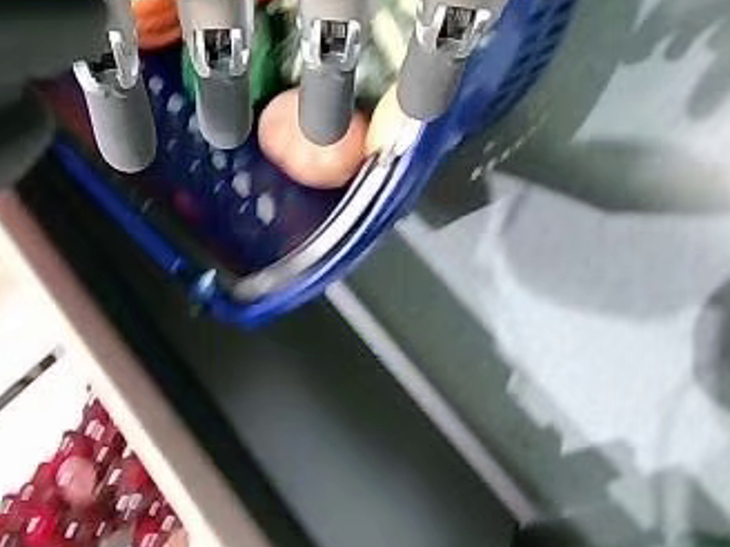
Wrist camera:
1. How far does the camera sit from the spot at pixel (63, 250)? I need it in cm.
Relative to the camera, the spot at pixel (63, 250) sits at a depth of 44.1 cm.
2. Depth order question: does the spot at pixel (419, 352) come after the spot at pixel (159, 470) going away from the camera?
Yes.
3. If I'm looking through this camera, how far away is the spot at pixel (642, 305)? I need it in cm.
Measured from the camera, the spot at pixel (642, 305) is 70.5 cm away.
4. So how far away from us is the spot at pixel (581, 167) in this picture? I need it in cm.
Along the camera's viewing axis, the spot at pixel (581, 167) is 68.8 cm out.
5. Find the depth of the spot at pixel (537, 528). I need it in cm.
The scene depth at the spot at pixel (537, 528) is 81.5 cm.
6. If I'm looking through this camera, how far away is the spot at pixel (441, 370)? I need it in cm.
The spot at pixel (441, 370) sits 81.6 cm from the camera.
